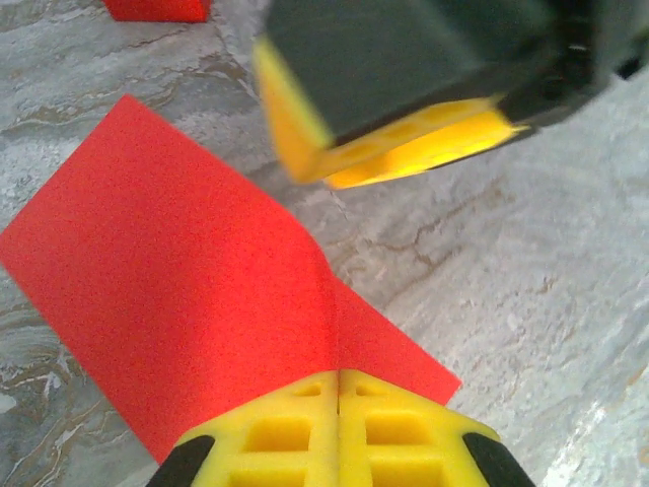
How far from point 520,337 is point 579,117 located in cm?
12.8

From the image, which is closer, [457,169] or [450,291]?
[450,291]

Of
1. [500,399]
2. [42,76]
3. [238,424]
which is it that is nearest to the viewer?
[238,424]

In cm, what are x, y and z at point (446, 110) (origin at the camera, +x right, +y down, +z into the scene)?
(2.5, -2.9, 8.5)

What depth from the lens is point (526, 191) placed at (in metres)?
0.193

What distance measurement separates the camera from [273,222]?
0.186 meters

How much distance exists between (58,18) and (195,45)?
95 mm

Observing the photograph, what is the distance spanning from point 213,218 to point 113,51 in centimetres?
14.2

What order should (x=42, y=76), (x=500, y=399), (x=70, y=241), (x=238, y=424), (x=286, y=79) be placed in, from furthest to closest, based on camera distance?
(x=42, y=76) > (x=70, y=241) > (x=500, y=399) > (x=286, y=79) > (x=238, y=424)

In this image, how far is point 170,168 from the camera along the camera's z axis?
19.1 cm

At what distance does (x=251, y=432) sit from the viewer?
0.068m

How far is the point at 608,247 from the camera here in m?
0.181

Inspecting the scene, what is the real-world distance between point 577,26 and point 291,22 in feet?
0.195

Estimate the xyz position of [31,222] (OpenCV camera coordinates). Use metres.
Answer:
(-0.141, -0.010, 0.186)

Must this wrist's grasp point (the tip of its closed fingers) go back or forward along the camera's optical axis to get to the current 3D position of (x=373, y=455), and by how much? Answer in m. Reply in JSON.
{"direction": "back", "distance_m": 0.034}

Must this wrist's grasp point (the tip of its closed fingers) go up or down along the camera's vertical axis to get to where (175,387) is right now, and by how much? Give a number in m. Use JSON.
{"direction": "down", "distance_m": 0.021}

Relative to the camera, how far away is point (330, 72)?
0.087 m

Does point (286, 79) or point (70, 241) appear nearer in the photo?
point (286, 79)

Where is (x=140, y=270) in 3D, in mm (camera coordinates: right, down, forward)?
(-82, 11, 172)

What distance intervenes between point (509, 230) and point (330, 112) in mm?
130

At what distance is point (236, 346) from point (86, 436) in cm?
6.7

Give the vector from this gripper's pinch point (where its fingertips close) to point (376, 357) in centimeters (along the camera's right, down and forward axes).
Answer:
(1.8, 1.1, 6.7)

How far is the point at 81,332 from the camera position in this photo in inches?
6.56

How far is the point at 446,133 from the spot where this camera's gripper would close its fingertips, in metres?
0.083

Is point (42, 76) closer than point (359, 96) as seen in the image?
No

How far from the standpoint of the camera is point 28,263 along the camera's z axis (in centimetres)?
18.0

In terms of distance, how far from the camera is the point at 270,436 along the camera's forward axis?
0.072 meters
